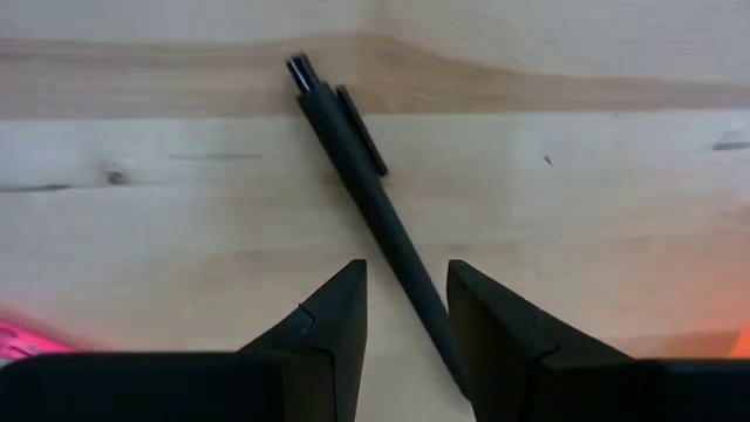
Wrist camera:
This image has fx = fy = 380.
Prompt: So if I just push forward from here, do I pass within 0.04 meters of the black pen at column 375, row 205? True or false?
Response: true

Prompt: how far do I still have to push forward to be even with the black pen at column 375, row 205
I need it in m.
Response: 0.016 meters

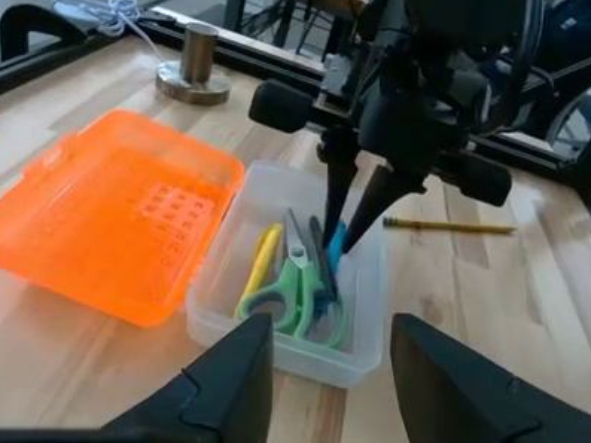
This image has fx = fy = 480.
Prompt: how far do I still have to push forward to be even with the box at column 292, row 305
I need it in m.
Response: 0.213 meters

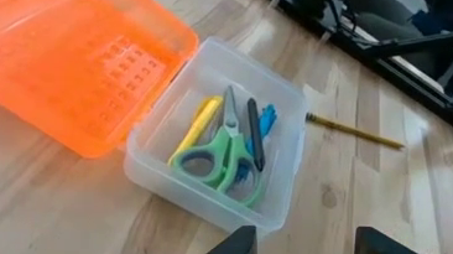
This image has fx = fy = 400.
Prompt: how far do I still have to push forward to be even with the box at column 217, row 138
I need it in m.
Response: 0.250 meters

